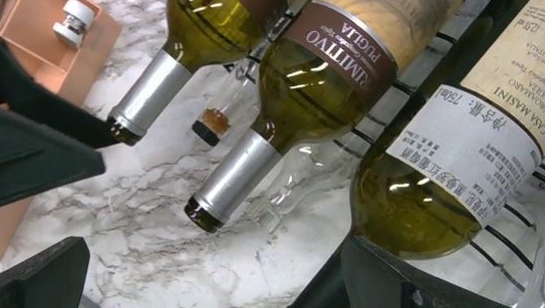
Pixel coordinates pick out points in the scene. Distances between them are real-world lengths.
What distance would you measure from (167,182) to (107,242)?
0.10m

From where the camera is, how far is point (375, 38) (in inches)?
9.85

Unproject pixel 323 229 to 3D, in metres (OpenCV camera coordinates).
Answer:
(0.046, 0.070, 0.404)

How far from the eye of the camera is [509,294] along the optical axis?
1.161 ft

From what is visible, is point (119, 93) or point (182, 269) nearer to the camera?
point (182, 269)

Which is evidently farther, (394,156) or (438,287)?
(394,156)

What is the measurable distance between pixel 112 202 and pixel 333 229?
24.3 cm

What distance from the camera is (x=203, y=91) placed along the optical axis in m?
0.47

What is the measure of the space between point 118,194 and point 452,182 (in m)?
0.36

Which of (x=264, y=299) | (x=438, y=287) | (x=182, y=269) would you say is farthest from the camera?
(x=182, y=269)

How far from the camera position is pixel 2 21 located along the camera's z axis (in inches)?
22.67

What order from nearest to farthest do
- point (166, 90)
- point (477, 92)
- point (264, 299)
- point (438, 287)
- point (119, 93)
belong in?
point (438, 287)
point (477, 92)
point (166, 90)
point (264, 299)
point (119, 93)

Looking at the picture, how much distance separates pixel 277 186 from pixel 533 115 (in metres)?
0.24

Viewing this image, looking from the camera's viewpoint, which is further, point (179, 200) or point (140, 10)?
point (140, 10)

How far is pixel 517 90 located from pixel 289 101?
11.4 cm

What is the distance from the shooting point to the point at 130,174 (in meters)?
0.47

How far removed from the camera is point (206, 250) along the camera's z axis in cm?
42.7

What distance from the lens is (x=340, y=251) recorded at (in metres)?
0.25

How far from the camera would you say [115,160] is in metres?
0.48

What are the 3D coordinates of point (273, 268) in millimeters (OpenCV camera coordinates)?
(0, 108, 406)

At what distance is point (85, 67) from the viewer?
1.620 ft

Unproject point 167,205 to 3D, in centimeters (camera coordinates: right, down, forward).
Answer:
(-11.2, 5.4, 45.0)

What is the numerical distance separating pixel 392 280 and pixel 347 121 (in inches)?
6.73
